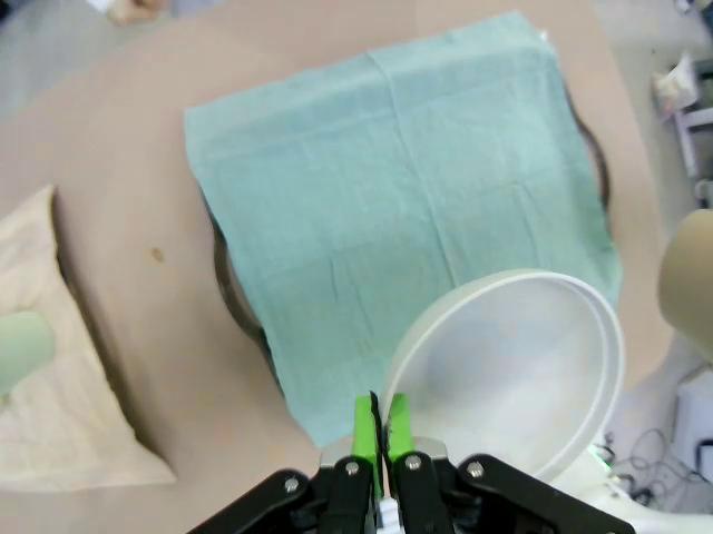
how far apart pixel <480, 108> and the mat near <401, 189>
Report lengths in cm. That's roughly 11.3 cm.
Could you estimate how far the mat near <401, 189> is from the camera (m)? Around 0.351 m.
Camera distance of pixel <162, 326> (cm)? It's 37.6 cm away.
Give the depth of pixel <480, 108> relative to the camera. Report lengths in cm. It's roughly 34.7 cm from the lens.
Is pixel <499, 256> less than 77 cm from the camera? yes
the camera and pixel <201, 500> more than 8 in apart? yes
